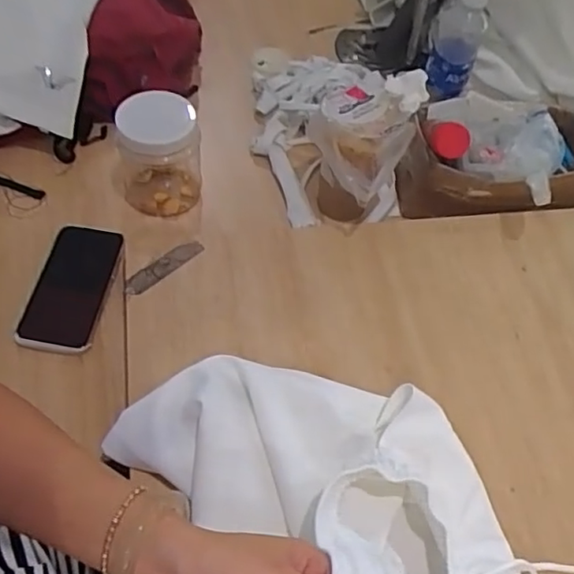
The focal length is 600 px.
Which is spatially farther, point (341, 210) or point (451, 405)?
point (341, 210)

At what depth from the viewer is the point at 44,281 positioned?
65.7cm

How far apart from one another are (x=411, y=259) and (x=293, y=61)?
419 millimetres

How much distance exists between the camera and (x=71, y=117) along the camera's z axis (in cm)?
73.5

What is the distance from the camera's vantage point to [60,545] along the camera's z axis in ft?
1.286

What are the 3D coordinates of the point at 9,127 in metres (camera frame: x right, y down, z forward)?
(-0.346, -0.199, 0.743)

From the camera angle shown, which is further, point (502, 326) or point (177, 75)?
point (177, 75)

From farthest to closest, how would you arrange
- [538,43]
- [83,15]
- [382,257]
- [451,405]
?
[538,43], [83,15], [382,257], [451,405]

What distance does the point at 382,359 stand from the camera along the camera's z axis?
61.0 centimetres

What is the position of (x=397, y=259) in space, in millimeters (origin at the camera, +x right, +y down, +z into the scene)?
(123, -30, 664)

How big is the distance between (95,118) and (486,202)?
52.7 cm

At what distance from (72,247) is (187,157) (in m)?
0.170

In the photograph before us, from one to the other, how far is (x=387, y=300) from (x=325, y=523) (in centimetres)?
26.8

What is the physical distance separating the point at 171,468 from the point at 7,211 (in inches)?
15.67

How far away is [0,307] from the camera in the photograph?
2.044 feet

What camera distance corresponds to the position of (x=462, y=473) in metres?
0.521

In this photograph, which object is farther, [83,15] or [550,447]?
[83,15]

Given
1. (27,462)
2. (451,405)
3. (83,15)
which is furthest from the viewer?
(83,15)

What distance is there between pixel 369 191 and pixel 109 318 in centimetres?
31.0

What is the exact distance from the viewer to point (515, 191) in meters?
0.723

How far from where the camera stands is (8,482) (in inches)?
15.75

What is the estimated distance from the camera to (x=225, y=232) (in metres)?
0.686

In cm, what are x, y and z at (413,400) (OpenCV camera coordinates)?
(11.5, 10.4, 54.2)
